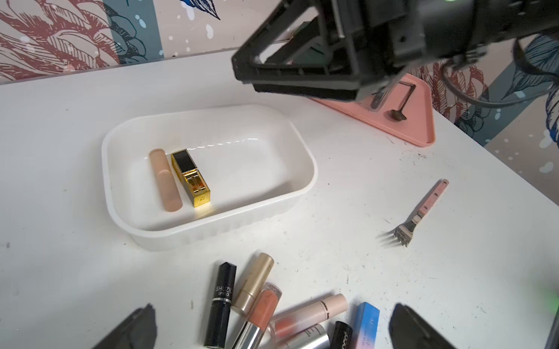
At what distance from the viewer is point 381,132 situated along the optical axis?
0.534 meters

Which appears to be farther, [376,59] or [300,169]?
[300,169]

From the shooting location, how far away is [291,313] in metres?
0.285

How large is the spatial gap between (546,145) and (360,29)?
702 millimetres

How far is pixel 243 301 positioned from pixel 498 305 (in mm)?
354

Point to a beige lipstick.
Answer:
[165, 179]

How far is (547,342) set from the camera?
1.136 ft

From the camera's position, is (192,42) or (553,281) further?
(192,42)

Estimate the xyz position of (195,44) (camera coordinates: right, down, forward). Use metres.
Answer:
(-0.193, -0.276, 0.574)

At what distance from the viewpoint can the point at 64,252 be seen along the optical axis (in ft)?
0.878

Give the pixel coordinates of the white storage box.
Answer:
[212, 230]

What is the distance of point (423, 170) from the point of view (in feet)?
1.626

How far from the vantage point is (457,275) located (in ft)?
1.220

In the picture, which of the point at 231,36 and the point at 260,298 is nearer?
the point at 260,298

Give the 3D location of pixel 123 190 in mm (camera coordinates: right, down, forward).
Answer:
(-197, 18, 316)

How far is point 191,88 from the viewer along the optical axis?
473mm

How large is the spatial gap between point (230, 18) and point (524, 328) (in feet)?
2.410

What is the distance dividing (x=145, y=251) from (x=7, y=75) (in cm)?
39.5

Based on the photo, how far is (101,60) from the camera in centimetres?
47.8
